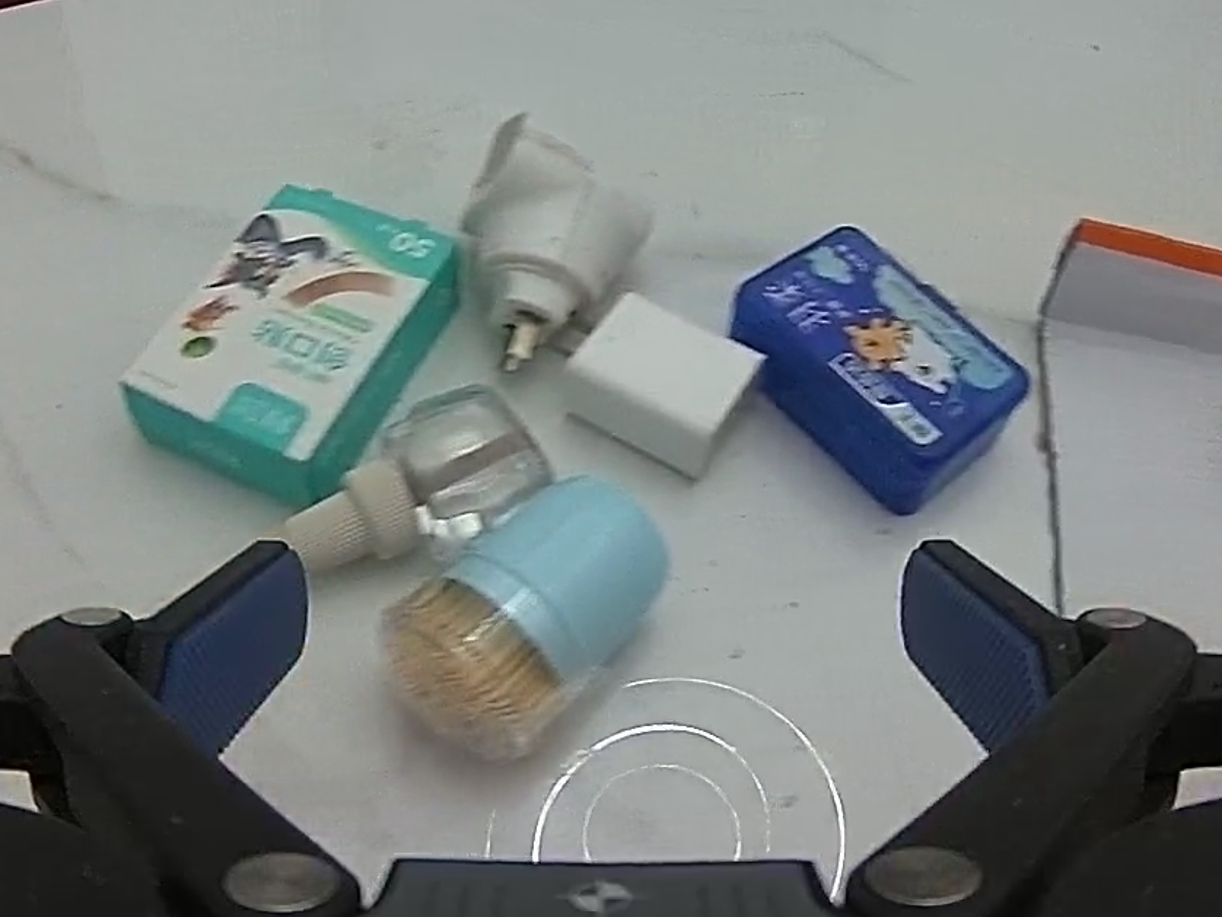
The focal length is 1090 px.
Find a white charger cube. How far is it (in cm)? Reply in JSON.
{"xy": [656, 382], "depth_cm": 32.7}
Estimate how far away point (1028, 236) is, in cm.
42.4
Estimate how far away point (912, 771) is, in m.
0.274
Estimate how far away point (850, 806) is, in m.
0.267
